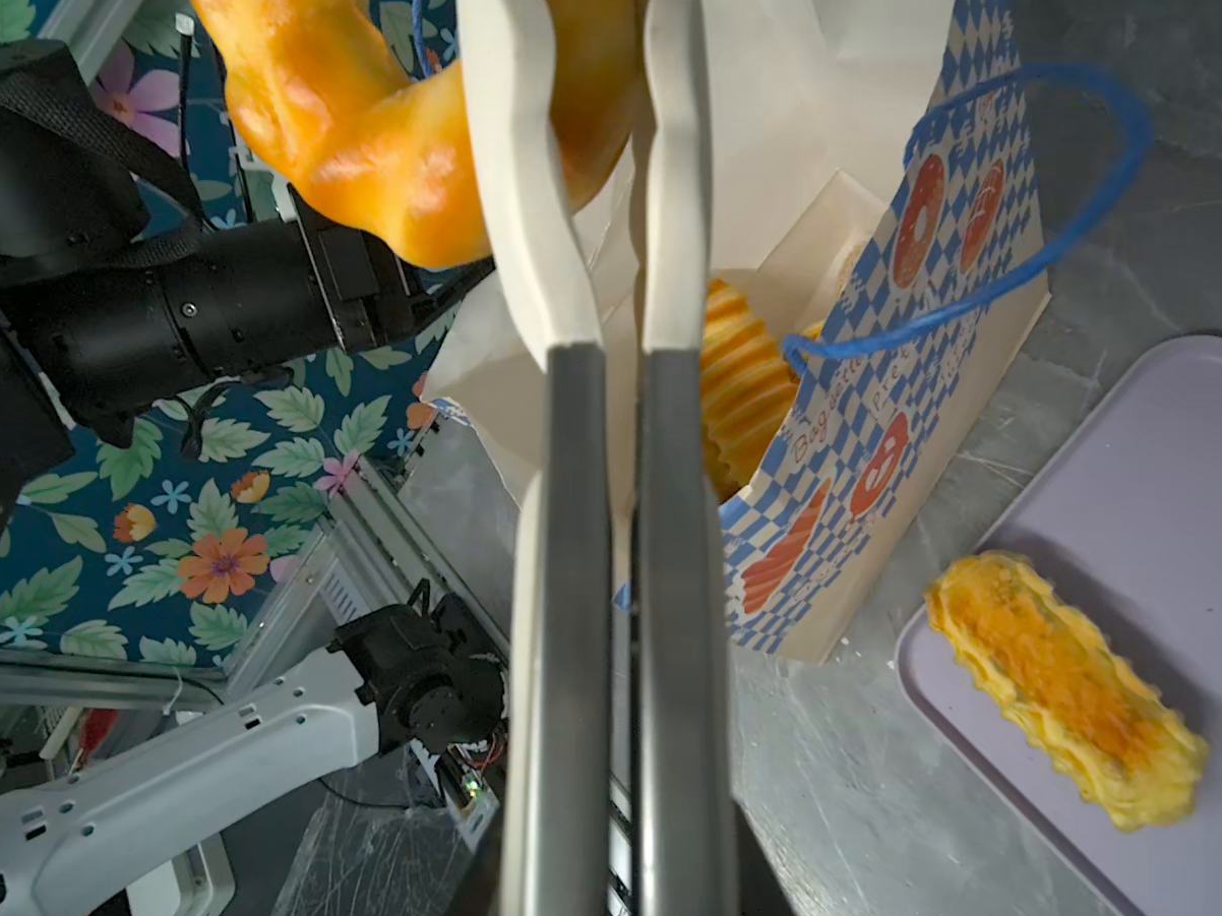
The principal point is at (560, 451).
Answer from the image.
<question>Output the position of the fake bread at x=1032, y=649 relative to the camera: x, y, z in meters, axes x right, y down, z forward.</question>
<answer>[0.223, 0.102, 0.365]</answer>
